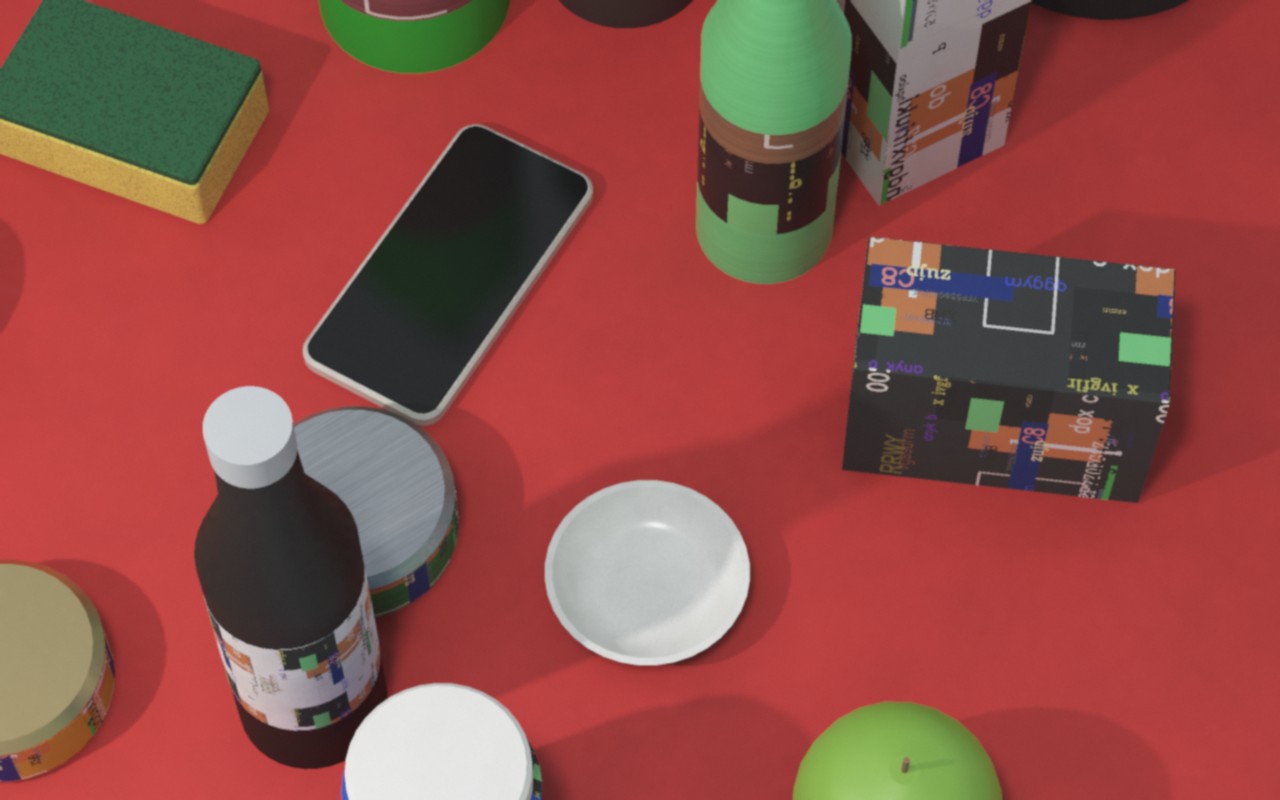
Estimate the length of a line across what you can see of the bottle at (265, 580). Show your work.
Physical span: about 5.8 cm
Opposite edges: (203, 592), (363, 562)
Span in the image = sqrt((363 - 203)^2 + (592 - 562)^2) = 163 px
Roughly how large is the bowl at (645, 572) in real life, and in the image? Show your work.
Physical span: about 8.3 cm
Opposite edges: (545, 572), (749, 572)
Span in the image = 749 - 545 = 204 px
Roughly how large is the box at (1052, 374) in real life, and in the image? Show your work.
Physical span: about 12.4 cm
Opposite edges: (854, 353), (1169, 387)
Span in the image = sqrt((1169 - 854)^2 + (387 - 353)^2) = 317 px
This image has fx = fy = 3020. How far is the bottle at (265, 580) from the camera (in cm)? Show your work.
Distance = focal length * physical span / span in the image = 3020 * 5.8 / 163 = 107.5 cm
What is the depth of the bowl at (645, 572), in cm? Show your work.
Distance = focal length * physical span / span in the image = 3020 * 8.3 / 204 = 122.9 cm
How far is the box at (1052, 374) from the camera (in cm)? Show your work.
Distance = focal length * physical span / span in the image = 3020 * 12.4 / 317 = 118.1 cm
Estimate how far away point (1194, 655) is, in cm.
122.4
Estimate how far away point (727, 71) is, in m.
1.188
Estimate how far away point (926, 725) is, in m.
1.135
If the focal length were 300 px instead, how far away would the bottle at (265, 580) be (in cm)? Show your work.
Distance = focal length * physical span / span in the image = 300 * 5.8 / 163 = 10.7 cm
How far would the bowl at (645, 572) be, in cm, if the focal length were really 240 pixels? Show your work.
Distance = focal length * physical span / span in the image = 240 * 8.3 / 204 = 9.8 cm
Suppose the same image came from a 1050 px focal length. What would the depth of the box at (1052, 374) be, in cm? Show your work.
Distance = focal length * physical span / span in the image = 1050 * 12.4 / 317 = 41.1 cm
